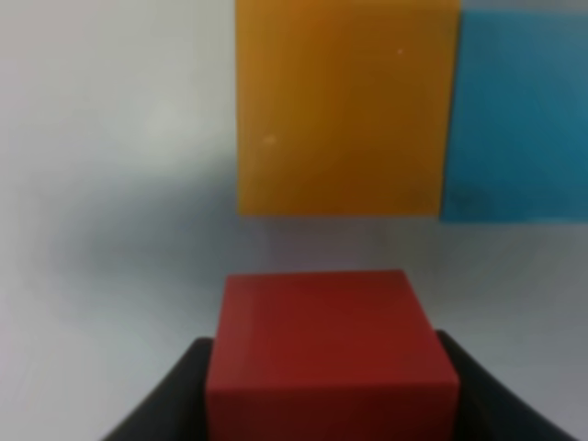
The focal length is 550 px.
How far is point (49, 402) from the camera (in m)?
0.091
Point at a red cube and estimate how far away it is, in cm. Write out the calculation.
Pixel: (331, 353)
Edges: (211, 356), (446, 356)
Apparent span = 446 - 211 = 235 px
Actual span ≈ 4.3 cm
Depth = focal length · actual span / apparent span = 550 · 4.3 / 235 = 10.1 cm
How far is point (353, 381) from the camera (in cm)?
9.4
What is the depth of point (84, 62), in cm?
13.6
